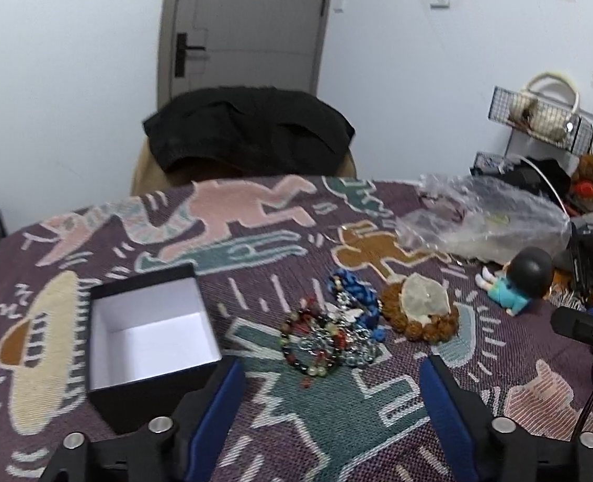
Camera distance of the spot at pixel <58, 355>?
A) 435 millimeters B) 240 millimeters C) 790 millimeters
B)
Let me know the depth of the spot at pixel <225, 399>.
A) 179 millimeters B) 345 millimeters C) 93 millimeters
C)
is the spot at pixel <247, 463> closer than 100 millimeters to the camera
A) Yes B) No
B)
What's the distance between the spot at pixel <225, 399> and the spot at pixel <468, 22>?
A) 621 millimeters B) 1205 millimeters
B)
What's the range from the camera to the spot at pixel <468, 22>?
A) 512 millimeters B) 785 millimeters C) 333 millimeters
B)
am i right that the spot at pixel <283, 17> is further from camera than the spot at pixel <324, 337>
A) No B) Yes
B)
Give me the depth of the spot at pixel <150, 333>.
A) 518 millimeters B) 1786 millimeters C) 962 millimeters D) 279 millimeters
D)
